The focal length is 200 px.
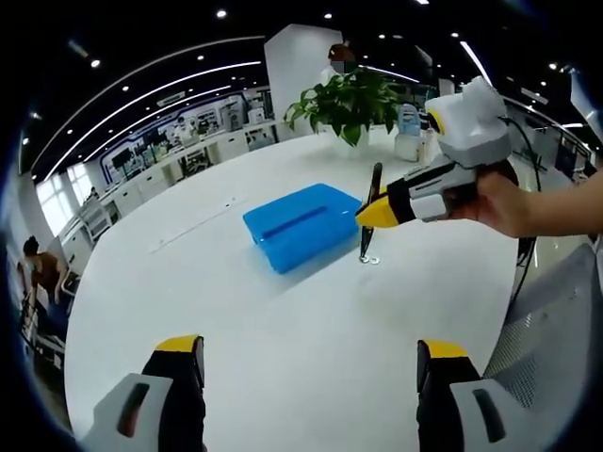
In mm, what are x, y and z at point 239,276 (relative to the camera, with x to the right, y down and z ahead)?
(-110, 53, 288)

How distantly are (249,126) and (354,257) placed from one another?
9.168 ft

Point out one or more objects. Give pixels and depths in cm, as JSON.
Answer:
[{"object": "leafy plant", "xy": [349, 99], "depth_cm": 44.4}]

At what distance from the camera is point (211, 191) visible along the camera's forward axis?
1.921ft

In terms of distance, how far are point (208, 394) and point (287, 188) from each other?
0.470 m

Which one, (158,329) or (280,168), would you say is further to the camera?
(280,168)

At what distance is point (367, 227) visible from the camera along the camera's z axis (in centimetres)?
21.6

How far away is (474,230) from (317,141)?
82.1 cm

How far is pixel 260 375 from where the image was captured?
0.566ft

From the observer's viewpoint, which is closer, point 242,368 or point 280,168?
point 242,368

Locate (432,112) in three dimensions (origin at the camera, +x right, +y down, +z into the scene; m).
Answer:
(0.105, -0.112, 0.122)

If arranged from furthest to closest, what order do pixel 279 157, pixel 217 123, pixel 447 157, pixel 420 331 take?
pixel 217 123
pixel 279 157
pixel 420 331
pixel 447 157

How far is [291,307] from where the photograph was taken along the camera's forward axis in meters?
0.237

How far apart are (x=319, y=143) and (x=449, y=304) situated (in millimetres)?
869

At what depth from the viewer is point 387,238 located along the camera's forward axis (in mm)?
311

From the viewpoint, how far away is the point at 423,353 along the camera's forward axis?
3.12 inches

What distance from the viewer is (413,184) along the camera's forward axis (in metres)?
0.184

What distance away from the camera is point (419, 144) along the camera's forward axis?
540 millimetres
